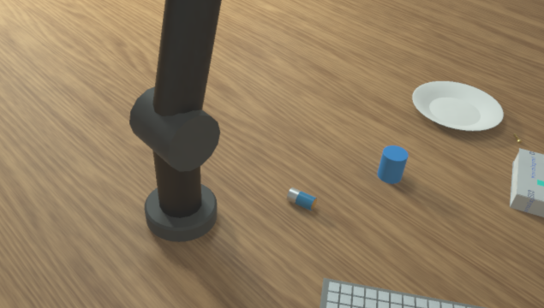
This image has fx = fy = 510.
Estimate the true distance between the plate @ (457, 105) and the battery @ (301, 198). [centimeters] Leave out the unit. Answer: 53.3
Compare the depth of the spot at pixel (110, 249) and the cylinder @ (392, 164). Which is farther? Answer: cylinder @ (392, 164)
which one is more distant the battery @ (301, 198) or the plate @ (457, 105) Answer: plate
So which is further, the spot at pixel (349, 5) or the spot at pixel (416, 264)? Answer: spot at pixel (349, 5)
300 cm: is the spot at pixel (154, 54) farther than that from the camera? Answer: No
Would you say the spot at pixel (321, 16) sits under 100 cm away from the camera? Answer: No
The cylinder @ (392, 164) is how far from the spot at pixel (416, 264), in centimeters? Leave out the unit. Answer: 20.7
